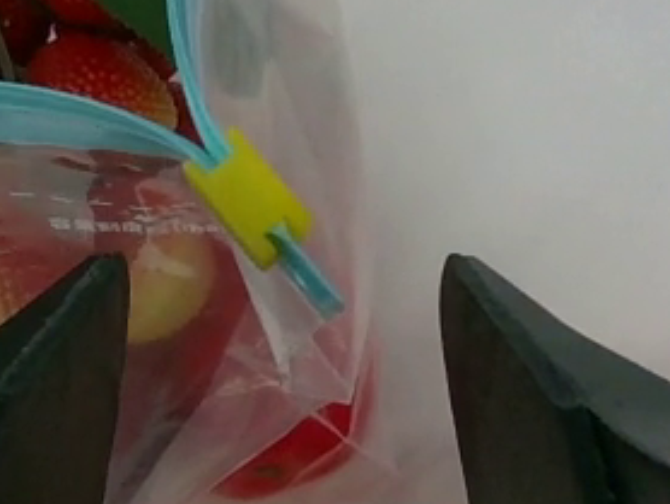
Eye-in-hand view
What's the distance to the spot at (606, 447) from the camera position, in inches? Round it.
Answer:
It's 3 in away.
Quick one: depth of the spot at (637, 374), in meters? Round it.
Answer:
Close to 0.10 m.
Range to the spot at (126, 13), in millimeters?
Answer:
Somewhere near 195 mm.
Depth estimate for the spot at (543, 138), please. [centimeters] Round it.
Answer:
It's 38 cm away.
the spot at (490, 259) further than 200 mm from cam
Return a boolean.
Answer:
true
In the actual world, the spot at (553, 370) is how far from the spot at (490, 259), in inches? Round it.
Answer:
Approximately 10 in.
